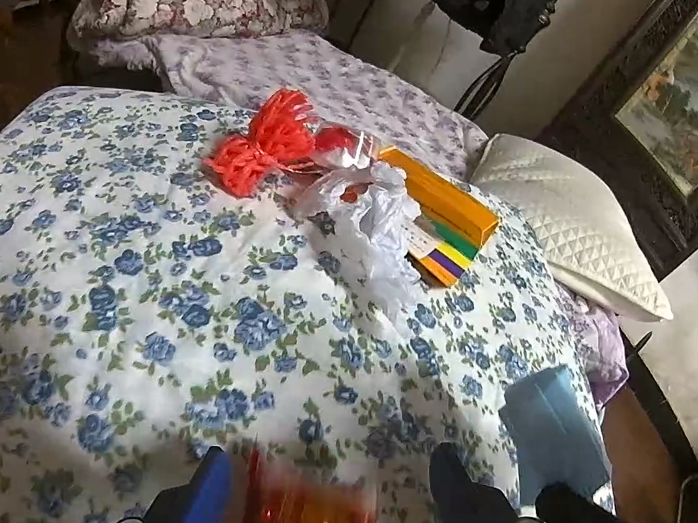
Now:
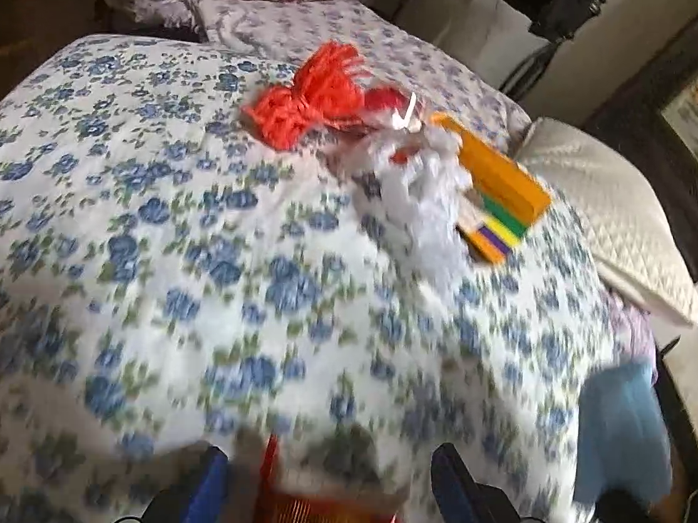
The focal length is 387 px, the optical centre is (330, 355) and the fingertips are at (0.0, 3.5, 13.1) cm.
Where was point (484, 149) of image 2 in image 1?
[432, 178]
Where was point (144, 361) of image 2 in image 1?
[130, 400]
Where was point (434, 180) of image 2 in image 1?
[383, 214]
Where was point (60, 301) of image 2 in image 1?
[49, 349]
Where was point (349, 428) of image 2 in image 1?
[317, 450]
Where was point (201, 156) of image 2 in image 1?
[168, 207]
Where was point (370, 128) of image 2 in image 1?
[322, 168]
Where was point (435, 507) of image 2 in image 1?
[409, 513]
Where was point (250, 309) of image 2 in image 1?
[220, 347]
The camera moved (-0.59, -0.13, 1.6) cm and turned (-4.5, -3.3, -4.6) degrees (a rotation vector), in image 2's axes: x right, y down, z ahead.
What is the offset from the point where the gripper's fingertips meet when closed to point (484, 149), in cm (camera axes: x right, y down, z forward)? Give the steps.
In image 1: (432, 178)
Lens distortion: too large to triangulate
Depth ≈ 21.2 cm
Right of the camera ≈ 10.0 cm
Down from the camera ≈ -13.4 cm
Offset = (right, down, depth) - fingertips = (10.0, -13.4, 21.2) - (0.0, 3.5, 13.1) = (10.0, -16.9, 8.1) cm
Between the fingers? no
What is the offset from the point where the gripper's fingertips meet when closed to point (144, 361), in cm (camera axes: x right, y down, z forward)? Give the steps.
In image 1: (130, 400)
Lens distortion: too large to triangulate
Depth ≈ 12.7 cm
Right of the camera ≈ -6.7 cm
Down from the camera ≈ 0.2 cm
Offset = (right, down, depth) - fingertips = (-6.7, 0.2, 12.7) - (0.0, 3.5, 13.1) = (-6.7, -3.3, -0.4) cm
Between the fingers? no
